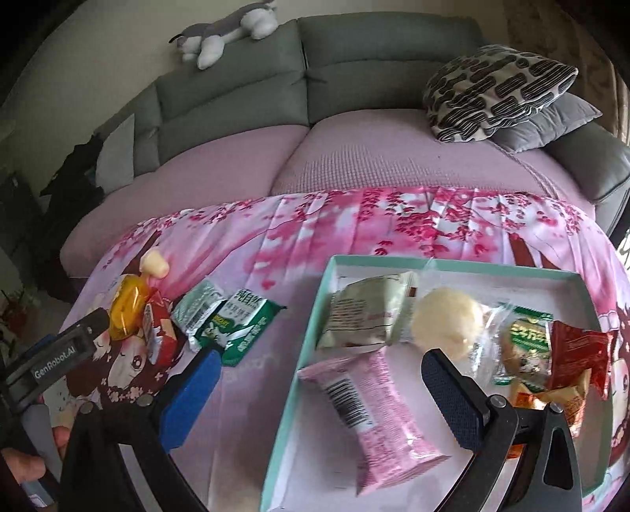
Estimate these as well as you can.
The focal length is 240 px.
Q1. what depth is the round bun near [447, 322] at
A. 417 mm
B. 689 mm
C. 153 mm
D. 252 mm
A1. C. 153 mm

Q2. Which is nearer to us in this shot, the pink packet near [374, 405] or the mint-rimmed tray near [326, 299]?
A. the mint-rimmed tray
B. the pink packet
A2. B. the pink packet

Q3. Is the camera closer to the beige packet near [362, 315] than to point [417, 215]?
A. No
B. Yes
A3. B. Yes

Q4. How far off is point [300, 405] from whoever took this picture?
A. 99 mm
B. 59 mm
C. 167 mm
D. 35 mm
A4. C. 167 mm

Q5. How far is point [431, 288] from where the picture was taken?
A. 276 mm
B. 172 mm
A5. B. 172 mm

Q6. the depth at point [221, 260]?
A. 302 mm
B. 197 mm
C. 461 mm
A6. A. 302 mm

